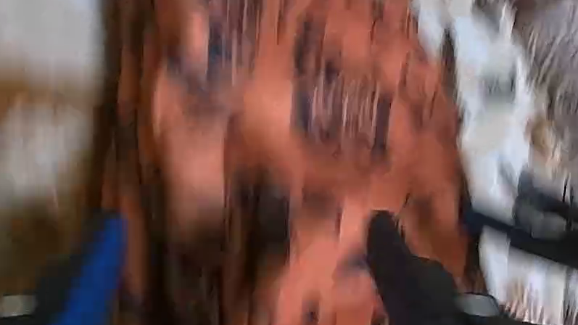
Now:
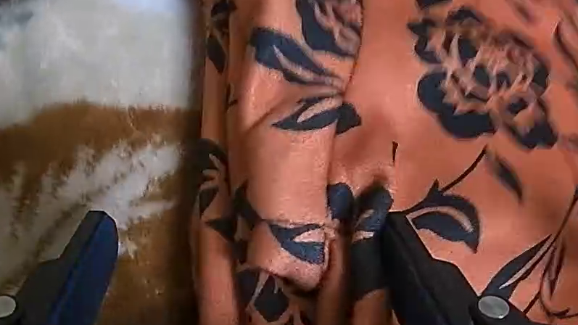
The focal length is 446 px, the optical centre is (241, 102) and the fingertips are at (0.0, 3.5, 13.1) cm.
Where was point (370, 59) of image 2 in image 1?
[258, 81]
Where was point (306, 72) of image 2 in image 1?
[208, 87]
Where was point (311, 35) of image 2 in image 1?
[214, 56]
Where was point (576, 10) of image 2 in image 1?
[420, 58]
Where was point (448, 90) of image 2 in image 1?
[313, 113]
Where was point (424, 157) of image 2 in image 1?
[293, 167]
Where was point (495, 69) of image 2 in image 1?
[350, 100]
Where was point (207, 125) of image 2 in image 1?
[120, 110]
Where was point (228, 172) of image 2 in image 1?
[141, 151]
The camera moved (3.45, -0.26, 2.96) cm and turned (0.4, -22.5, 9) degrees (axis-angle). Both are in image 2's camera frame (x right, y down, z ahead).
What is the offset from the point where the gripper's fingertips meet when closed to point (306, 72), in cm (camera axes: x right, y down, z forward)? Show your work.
Match in image 1: (208, 87)
Lens distortion: small
Without the rotation = (208, 87) rotated by (-0.4, 22.5, -9) degrees = (386, 81)
Shift in x = 386 - 306 = 80 px
Pixels from centre = 386 - 241 = 145 px
Depth = (focal length · move right - pixels from centre · move ahead) / shift = (446 · 3.45 - 145 · 2.96) / 80 = (1538.7 - 429.2) / 80 = 1109.5 / 80 = 13.9 cm
Right of the camera = (x - centre x) · depth / focal length = (306 - 241) · 13.9 / 446 = 2.0 cm
Down from the camera = (y - centre y) · depth / focal length = (72 - 102) · 13.9 / 446 = -0.9 cm
Offset = (right, down, depth) - fingertips = (2.0, -0.9, 13.9) - (0.0, 3.5, 13.1) = (2.0, -4.4, 0.8) cm
Would closing now pinch that exact spot? no
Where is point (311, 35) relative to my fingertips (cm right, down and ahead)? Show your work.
Match in image 1: (214, 56)
Lens distortion: small
Without the rotation = (214, 56) rotated by (-0.4, 22.5, -9) degrees = (387, 48)
Shift in x = 387 - 311 = 76 px
Pixels from centre = 387 - 241 = 146 px
Depth = (focal length · move right - pixels from centre · move ahead) / shift = (446 · 3.45 - 146 · 2.96) / 76 = (1538.7 - 432.16) / 76 = 1106.54 / 76 = 14.6 cm
Right of the camera = (x - centre x) · depth / focal length = (311 - 241) · 14.6 / 446 = 2.3 cm
Down from the camera = (y - centre y) · depth / focal length = (35 - 102) · 14.6 / 446 = -2.2 cm
Offset = (right, down, depth) - fingertips = (2.3, -2.2, 14.6) - (0.0, 3.5, 13.1) = (2.3, -5.7, 1.5) cm
Would closing now pinch that exact spot? no
